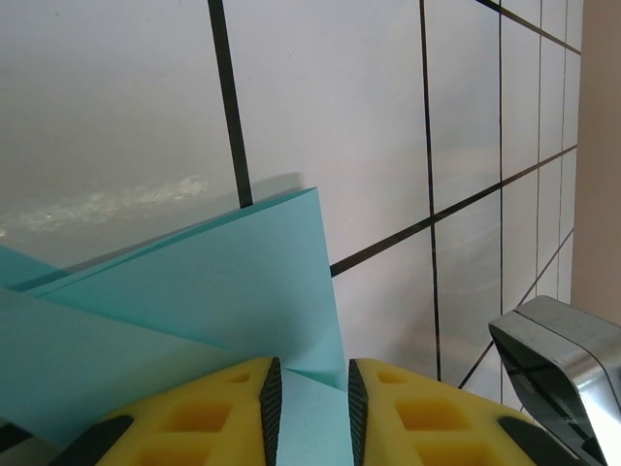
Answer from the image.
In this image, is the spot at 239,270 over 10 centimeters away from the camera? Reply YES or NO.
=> NO
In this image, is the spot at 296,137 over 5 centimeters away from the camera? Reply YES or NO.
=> YES
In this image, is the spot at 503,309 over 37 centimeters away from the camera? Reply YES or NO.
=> NO
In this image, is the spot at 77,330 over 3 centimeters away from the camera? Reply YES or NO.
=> YES
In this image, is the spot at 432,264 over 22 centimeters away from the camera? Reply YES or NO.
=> NO
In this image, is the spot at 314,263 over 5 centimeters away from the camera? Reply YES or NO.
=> YES
